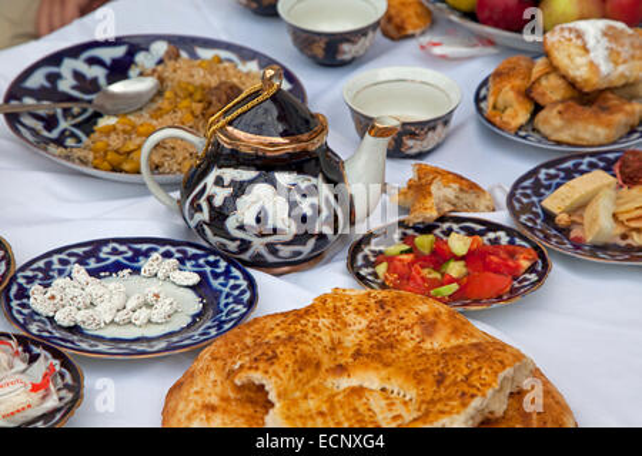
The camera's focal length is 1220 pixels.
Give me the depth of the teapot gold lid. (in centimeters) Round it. 101 centimeters
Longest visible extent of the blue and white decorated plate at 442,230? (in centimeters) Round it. 18 centimeters
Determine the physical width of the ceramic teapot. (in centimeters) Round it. 20 centimeters
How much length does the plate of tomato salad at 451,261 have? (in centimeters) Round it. 17 centimeters
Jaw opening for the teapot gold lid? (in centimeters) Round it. 10 centimeters
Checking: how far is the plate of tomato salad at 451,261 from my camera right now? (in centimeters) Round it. 104 centimeters
